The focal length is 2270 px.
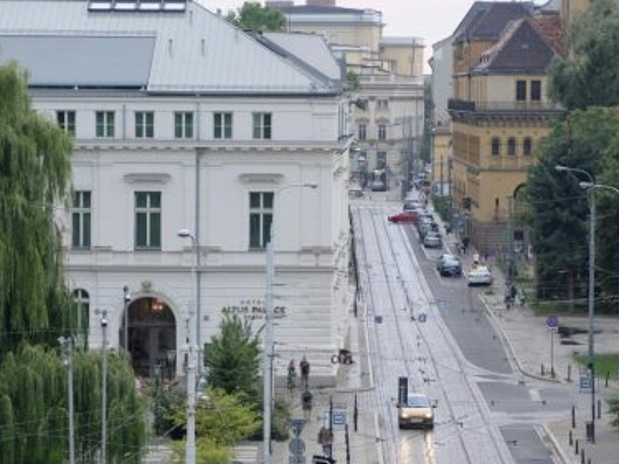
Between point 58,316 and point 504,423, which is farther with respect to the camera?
point 504,423

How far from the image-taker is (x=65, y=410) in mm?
54245

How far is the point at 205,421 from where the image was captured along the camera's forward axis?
61739 millimetres

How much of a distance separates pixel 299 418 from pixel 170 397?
768 cm

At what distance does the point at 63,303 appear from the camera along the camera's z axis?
5645 centimetres

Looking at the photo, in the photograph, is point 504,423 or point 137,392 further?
point 504,423

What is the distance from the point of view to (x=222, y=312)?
79891 mm

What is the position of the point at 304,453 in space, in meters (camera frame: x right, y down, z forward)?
(-0.14, 6.42, 65.90)

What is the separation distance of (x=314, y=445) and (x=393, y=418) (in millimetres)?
6663

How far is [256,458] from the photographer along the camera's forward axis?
66632mm

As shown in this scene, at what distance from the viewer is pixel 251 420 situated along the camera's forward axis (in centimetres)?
6439

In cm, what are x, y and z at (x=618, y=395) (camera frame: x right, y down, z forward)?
(1010, 535, 7393)

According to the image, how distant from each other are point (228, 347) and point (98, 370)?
594 inches

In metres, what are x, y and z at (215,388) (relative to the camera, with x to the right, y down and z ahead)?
(-2.74, 4.56, 66.12)

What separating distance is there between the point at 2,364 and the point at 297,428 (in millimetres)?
11874

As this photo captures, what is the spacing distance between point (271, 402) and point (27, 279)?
42.9 feet

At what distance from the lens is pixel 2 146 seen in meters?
54.6

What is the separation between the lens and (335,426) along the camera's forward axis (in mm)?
72430

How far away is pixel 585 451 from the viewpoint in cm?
6749

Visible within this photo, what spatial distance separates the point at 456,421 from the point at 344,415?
4.14 m
